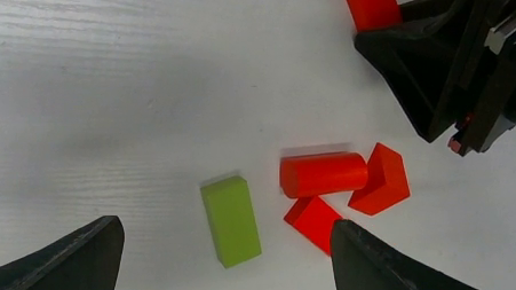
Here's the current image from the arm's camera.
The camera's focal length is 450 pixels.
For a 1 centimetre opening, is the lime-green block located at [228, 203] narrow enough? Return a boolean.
False
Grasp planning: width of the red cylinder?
2.3 centimetres.
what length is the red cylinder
5.4 centimetres.
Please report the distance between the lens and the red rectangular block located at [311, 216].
28.3 centimetres.
